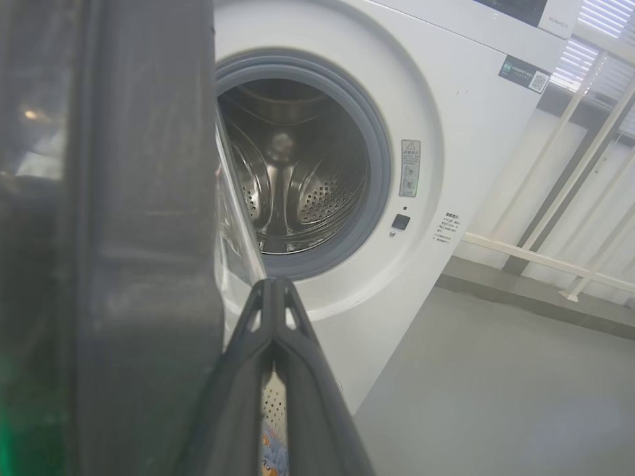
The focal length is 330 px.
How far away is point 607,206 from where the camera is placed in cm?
146.6

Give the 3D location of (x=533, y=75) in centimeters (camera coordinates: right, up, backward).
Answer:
(25.9, 19.6, -41.0)

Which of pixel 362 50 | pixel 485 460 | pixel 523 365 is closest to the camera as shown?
pixel 362 50

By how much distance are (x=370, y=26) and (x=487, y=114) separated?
184 millimetres

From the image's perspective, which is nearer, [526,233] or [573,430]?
[573,430]

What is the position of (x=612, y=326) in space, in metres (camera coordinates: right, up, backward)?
(1.309, -0.393, -1.559)

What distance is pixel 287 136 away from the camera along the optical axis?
0.725 meters

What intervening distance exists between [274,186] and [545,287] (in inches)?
60.64

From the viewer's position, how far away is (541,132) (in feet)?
4.361

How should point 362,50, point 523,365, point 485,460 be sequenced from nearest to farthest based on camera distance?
point 362,50 < point 485,460 < point 523,365

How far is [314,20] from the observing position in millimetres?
364

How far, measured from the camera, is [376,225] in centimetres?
50.3

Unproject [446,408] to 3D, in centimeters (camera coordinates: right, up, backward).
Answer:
(31.2, -41.9, -83.4)

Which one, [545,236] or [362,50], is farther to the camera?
[545,236]

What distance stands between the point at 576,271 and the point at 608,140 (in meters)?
0.594

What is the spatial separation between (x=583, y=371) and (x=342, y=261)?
1198mm

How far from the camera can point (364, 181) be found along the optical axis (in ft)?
1.579

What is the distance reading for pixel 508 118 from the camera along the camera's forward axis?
43.7 centimetres

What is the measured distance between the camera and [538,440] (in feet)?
2.779

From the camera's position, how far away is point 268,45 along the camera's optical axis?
371 millimetres

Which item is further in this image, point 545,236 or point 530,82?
point 545,236

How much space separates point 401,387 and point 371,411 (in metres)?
0.141

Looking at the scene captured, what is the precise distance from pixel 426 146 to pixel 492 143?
3.25 inches
